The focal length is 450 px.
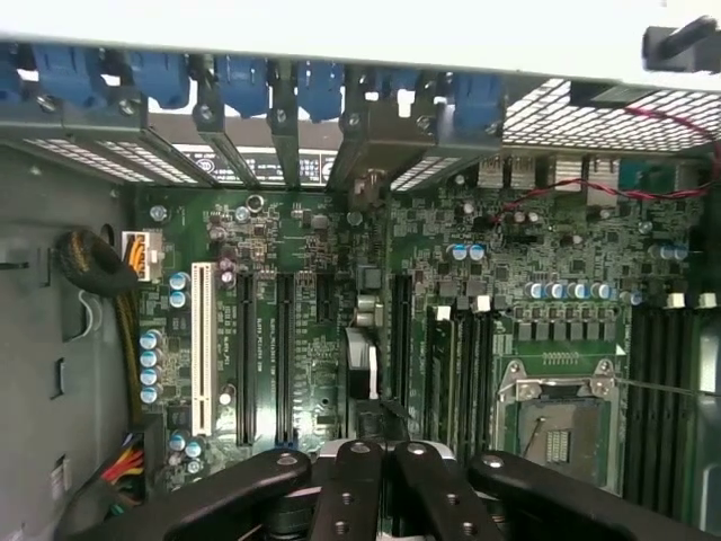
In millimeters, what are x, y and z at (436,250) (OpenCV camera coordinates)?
(42, -14, 241)

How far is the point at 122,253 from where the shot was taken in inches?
8.49

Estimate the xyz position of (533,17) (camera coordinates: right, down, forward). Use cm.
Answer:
(3.5, -5.2, 8.8)

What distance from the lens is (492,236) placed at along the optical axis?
24.5 centimetres

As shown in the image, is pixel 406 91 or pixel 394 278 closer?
pixel 406 91

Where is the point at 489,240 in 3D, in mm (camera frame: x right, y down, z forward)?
(72, -19, 244)

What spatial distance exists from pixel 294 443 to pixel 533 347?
14.2 cm

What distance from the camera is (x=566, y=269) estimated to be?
0.251 m

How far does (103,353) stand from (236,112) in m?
0.141

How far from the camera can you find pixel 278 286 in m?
0.230

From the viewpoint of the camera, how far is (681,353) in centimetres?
25.9

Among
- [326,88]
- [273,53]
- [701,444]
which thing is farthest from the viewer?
[701,444]

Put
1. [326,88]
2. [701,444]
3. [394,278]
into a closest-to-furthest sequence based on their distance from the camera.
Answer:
[326,88] < [394,278] < [701,444]

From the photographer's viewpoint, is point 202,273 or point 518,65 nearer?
point 518,65

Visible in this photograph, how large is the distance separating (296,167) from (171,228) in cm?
8.9

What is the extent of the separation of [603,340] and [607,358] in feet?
0.036

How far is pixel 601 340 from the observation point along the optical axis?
0.256 m

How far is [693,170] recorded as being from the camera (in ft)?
0.751

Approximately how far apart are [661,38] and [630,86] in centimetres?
1.0

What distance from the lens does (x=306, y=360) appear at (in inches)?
9.27

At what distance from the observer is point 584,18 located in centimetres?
8.9

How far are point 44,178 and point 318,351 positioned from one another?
0.465 feet

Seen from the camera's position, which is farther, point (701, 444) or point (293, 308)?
point (701, 444)
